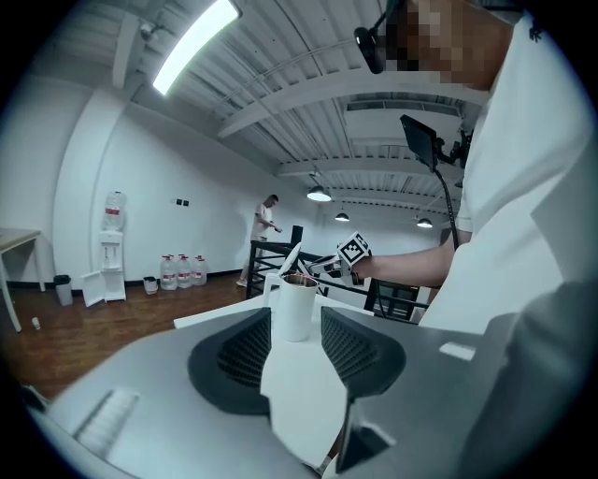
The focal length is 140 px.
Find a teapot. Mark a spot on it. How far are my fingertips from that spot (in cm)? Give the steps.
Where the fingertips would meet: at (308, 304), depth ≈ 11.0 cm
Teapot: at (296, 304), depth ≈ 44.2 cm
Forward = object depth - fingertip depth = 44.2 - 11.0 = 33.2 cm
Right of the fingertips ≈ -1.4 cm
Down from the fingertips ≈ 16.3 cm
Distance = sqrt(forward^2 + right^2 + down^2) = sqrt(33.2^2 + (-1.4)^2 + 16.3^2) = 37.0 cm
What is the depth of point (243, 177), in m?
2.77
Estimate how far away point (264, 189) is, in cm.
335.3
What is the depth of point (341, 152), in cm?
255.4
